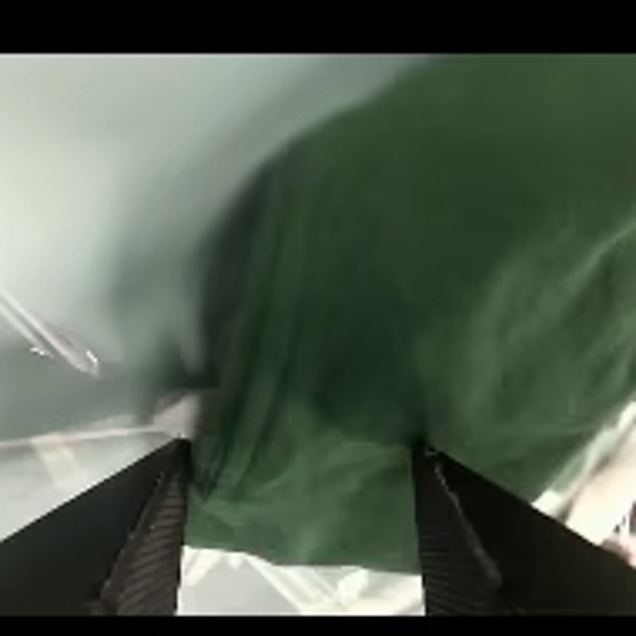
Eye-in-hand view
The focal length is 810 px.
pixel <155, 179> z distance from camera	14.3 centimetres.
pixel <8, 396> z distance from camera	14.3 centimetres.
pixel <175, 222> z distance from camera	15.1 centimetres.
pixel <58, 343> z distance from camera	14.5 centimetres.
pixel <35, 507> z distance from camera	16.4 centimetres.
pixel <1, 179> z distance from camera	11.9 centimetres.
